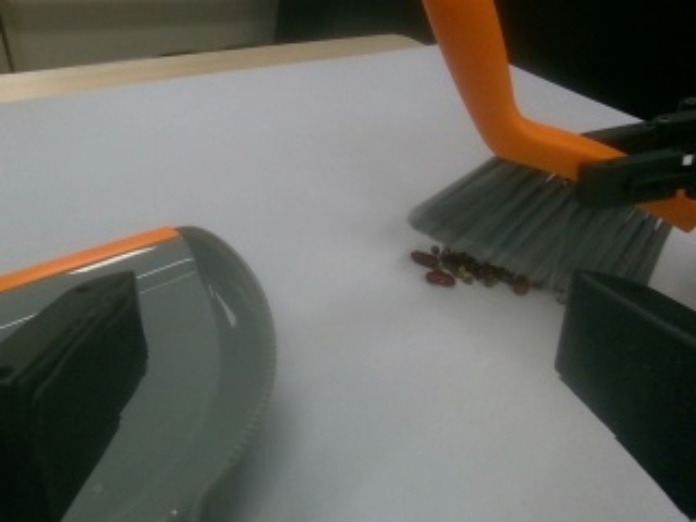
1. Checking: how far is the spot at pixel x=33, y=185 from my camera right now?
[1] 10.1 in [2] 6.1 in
1
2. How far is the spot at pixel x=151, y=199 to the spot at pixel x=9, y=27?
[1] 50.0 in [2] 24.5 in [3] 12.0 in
1
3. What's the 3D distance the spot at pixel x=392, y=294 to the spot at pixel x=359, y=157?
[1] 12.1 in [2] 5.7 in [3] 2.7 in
2
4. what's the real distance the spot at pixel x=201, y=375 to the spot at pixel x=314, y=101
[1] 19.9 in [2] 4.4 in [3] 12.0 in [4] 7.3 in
3
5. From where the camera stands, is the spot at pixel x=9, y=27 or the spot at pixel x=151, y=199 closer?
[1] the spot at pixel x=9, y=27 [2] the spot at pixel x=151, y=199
2
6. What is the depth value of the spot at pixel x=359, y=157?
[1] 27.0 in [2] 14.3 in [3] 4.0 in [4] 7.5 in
2
